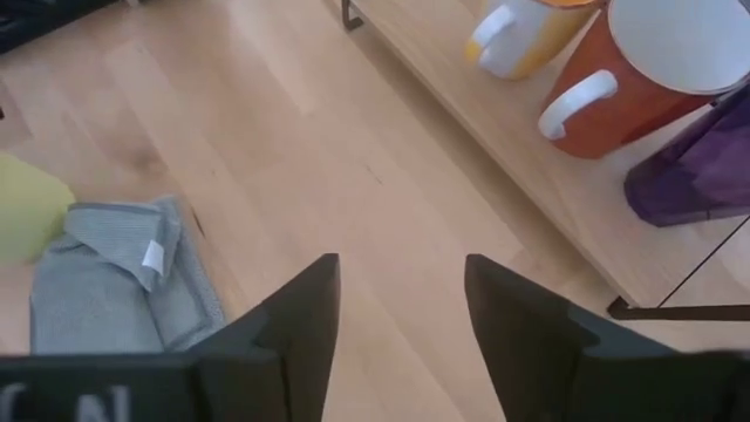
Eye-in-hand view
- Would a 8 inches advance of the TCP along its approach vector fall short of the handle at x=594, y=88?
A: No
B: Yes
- A
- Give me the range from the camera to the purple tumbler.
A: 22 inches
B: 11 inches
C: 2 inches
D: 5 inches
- B
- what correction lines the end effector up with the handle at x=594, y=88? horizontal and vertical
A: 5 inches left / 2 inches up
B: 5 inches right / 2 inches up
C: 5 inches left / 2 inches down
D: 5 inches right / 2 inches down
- B
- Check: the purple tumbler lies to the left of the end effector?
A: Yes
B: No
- B
